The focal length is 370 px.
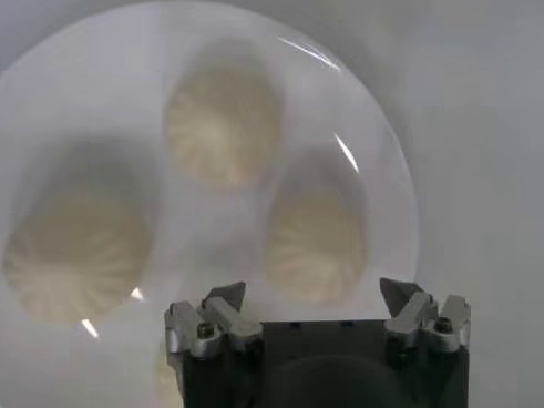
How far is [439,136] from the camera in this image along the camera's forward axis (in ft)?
1.013

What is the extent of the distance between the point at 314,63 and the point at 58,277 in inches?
8.59

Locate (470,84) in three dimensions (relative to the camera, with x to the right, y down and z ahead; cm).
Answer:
(17.8, -10.7, 31.4)

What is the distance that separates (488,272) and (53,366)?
0.349 m

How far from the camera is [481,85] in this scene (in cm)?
31.6

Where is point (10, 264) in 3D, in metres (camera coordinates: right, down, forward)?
(-0.151, 0.035, 0.223)

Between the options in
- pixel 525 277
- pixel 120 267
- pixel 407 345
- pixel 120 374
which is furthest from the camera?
pixel 525 277

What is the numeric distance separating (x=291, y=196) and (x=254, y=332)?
0.151 meters

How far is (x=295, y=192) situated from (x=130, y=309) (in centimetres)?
14.7

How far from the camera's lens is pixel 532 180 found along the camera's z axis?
0.324m

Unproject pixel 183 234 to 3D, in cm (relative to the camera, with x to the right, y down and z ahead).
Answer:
(-6.4, 2.2, 27.4)

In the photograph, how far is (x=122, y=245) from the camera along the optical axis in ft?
0.763

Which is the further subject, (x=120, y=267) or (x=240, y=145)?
(x=240, y=145)

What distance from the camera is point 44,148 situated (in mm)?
251

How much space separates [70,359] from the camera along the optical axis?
25.2cm

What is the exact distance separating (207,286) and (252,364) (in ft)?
0.462

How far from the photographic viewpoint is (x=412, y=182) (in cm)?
27.9

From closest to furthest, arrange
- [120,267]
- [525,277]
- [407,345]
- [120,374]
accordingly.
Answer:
[407,345] < [120,267] < [120,374] < [525,277]

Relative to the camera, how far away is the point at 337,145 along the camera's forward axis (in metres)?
0.286

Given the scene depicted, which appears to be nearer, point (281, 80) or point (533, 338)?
point (281, 80)

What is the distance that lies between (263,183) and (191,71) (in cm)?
9.5

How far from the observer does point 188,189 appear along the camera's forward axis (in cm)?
27.5

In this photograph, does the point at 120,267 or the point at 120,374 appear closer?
the point at 120,267
